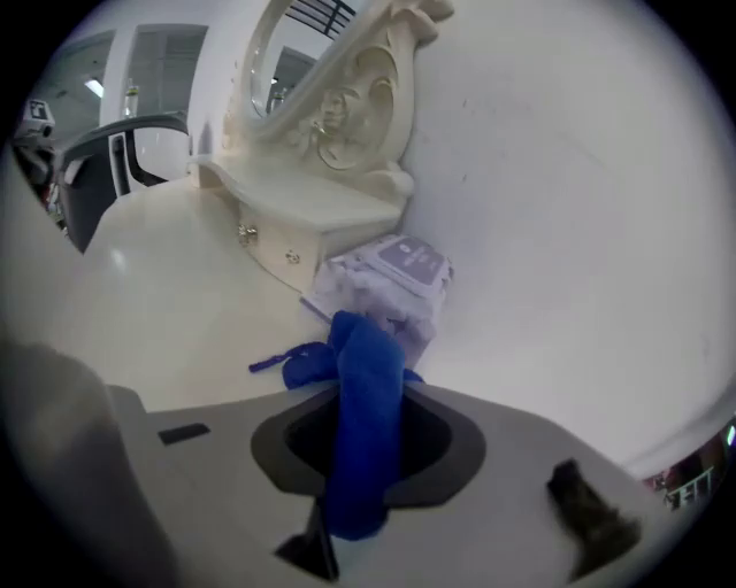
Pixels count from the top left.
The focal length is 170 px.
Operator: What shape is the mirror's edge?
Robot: The mirror has a curved, rounded edge.
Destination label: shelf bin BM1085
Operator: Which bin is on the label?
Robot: Bin BM1085
Operator: Quick one: depth of the surface at (224, 226), in cm? Use a full sentence.
Robot: The z-distance from the camera to the surface at (224, 226) is 23cm.
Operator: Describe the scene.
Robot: A gripper holds a blue, soft-looking item above a cream dressing table. The table has a mirror with an ornate carved frame and a small drawer unit, and a white and lavender package rests beside it. A dark-framed chair and windows are visible in the background.
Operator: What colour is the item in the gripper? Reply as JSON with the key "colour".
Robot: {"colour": "blue"}
Operator: What's the z-distance of the spot at (366, 391) from the camera, in cm? Use a full sentence.
Robot: The z-distance from the camera to the spot at (366, 391) is 8cm.
